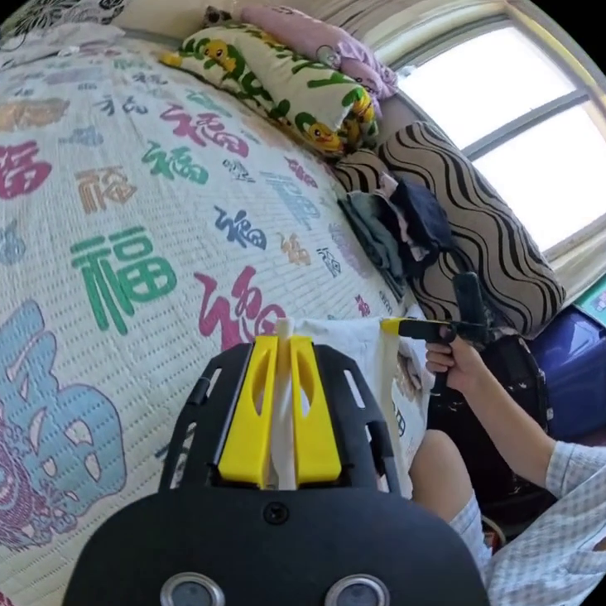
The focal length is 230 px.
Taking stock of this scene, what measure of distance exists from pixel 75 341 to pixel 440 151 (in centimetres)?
150.1

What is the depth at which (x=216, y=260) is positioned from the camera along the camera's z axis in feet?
1.06

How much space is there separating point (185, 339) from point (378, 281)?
690 mm

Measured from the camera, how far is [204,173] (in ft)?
1.30

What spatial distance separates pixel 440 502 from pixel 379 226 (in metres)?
0.92

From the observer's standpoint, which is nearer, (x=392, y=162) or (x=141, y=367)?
(x=141, y=367)

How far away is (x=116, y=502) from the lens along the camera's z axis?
0.362ft

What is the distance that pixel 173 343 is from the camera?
226 millimetres

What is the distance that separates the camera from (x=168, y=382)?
0.20 metres

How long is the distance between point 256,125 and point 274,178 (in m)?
0.42

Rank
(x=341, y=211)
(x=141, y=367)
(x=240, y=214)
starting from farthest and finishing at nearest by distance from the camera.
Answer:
(x=341, y=211) > (x=240, y=214) > (x=141, y=367)

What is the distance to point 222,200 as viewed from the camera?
0.39 metres

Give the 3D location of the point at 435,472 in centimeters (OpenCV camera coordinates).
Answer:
(38.3, 44.9, 47.6)

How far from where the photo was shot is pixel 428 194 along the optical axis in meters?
0.84

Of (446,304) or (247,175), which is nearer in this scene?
(247,175)

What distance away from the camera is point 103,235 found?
0.701 feet

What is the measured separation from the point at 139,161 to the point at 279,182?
0.38 metres

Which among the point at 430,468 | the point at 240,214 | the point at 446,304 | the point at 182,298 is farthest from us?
the point at 446,304

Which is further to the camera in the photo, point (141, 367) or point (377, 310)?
point (377, 310)

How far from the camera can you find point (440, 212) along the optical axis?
2.800 feet

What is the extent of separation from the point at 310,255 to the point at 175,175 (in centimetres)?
31.8

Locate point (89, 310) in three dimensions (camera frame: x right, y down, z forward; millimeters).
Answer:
(-215, 0, 174)

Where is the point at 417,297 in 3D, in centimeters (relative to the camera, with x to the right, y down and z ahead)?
(58.2, -3.7, 111.2)
